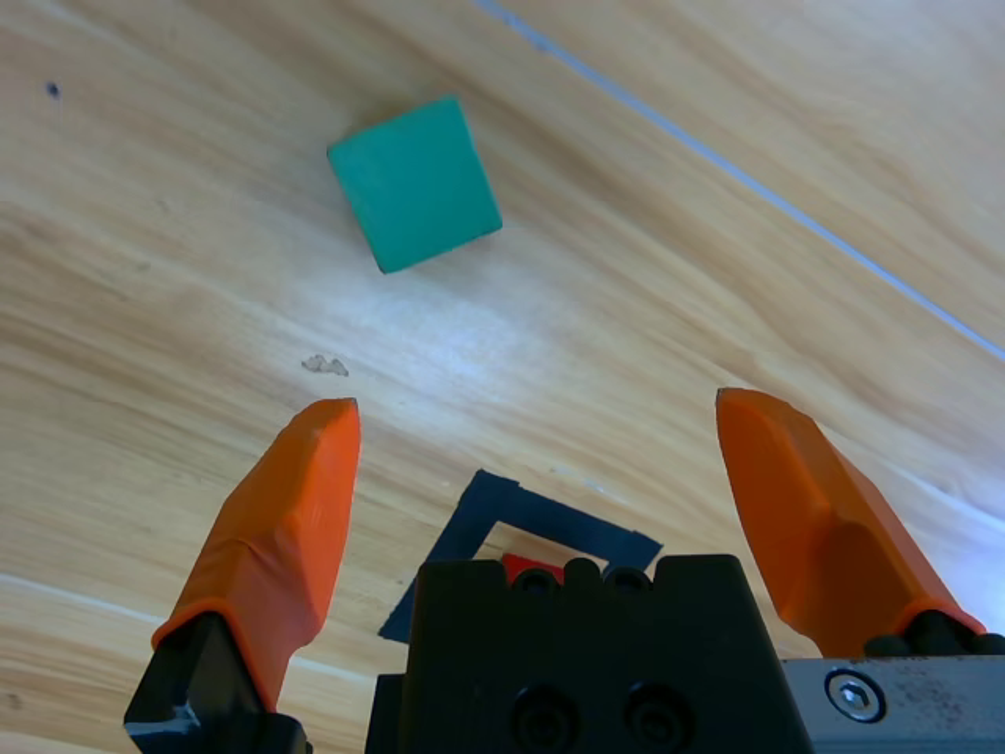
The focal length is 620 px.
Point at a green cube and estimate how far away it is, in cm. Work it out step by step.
Position in the image: (415, 181)
Endpoints: (389, 119), (444, 251)
Span in the image = sqrt((444 - 389)**2 + (251 - 119)**2) = 143 px
Physical span ~ 4.0 cm
Depth = focal length * physical span / span in the image = 620 * 4.0 / 143 = 17.3 cm
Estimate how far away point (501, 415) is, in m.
0.259
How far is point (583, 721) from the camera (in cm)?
6.2
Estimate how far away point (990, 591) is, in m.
0.345
